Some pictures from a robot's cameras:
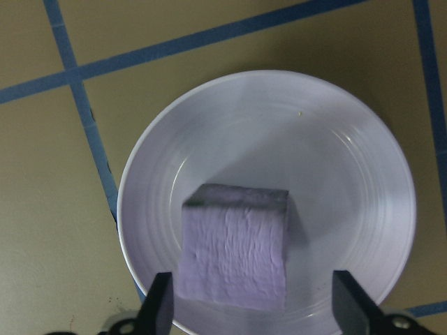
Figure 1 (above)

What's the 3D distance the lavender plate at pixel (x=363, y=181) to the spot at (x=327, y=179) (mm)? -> 25
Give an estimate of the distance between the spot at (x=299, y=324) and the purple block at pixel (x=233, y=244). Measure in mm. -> 101
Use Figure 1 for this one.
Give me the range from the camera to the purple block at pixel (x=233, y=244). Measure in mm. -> 190
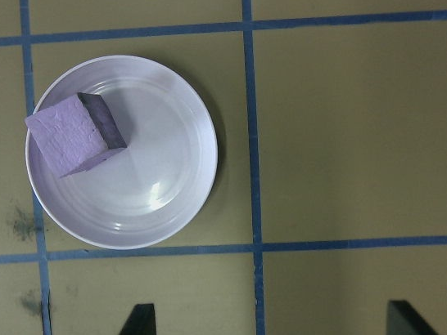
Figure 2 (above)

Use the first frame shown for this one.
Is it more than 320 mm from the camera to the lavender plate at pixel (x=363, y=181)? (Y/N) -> N
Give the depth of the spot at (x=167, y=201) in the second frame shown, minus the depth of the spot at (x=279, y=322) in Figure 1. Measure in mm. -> 168
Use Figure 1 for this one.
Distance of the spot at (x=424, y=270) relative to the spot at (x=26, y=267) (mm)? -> 311
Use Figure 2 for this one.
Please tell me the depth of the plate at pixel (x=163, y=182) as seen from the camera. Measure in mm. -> 411
